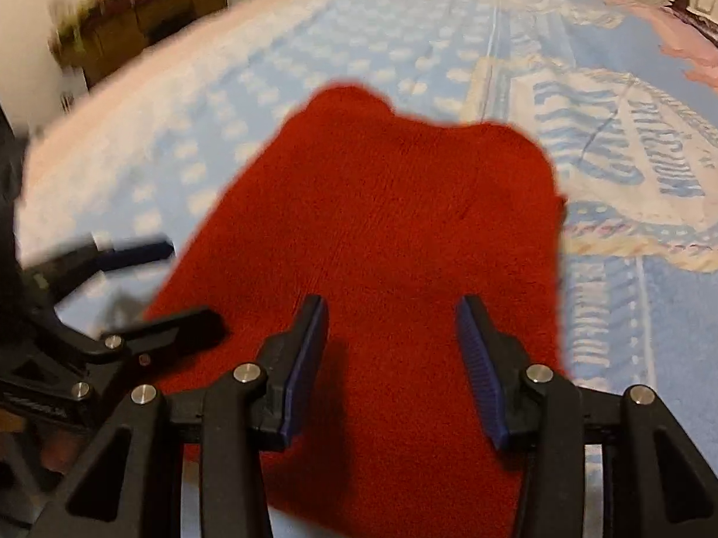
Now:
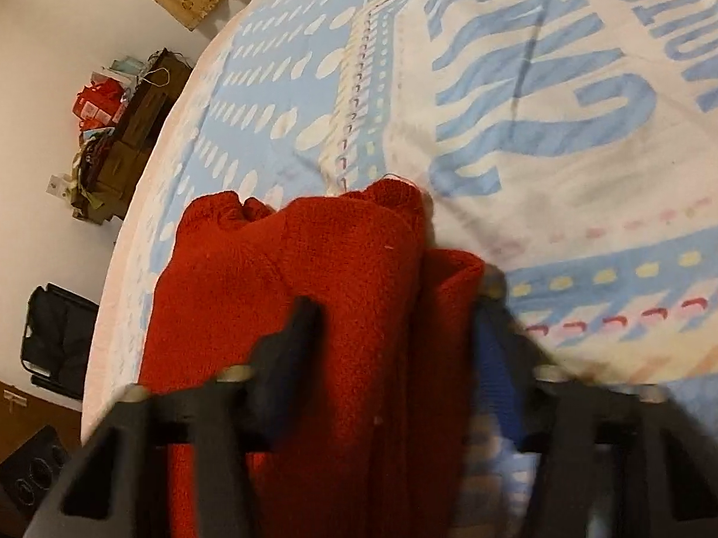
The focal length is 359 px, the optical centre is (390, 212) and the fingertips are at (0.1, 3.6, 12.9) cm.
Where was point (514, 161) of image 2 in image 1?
[578, 172]
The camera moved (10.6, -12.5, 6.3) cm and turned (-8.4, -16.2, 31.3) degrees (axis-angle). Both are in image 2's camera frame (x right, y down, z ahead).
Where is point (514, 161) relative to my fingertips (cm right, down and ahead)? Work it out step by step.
In image 1: (578, 172)
Lens distortion: too large to triangulate
Depth: about 11.6 cm
Right of the camera: about 4.2 cm
Down from the camera: about -1.7 cm
From the fingertips = (right, down, depth) - fingertips = (4.2, -1.7, 11.6) - (0.1, 3.6, 12.9) = (4.1, -5.3, -1.3) cm
If I closed now, would that point be between the fingertips? no
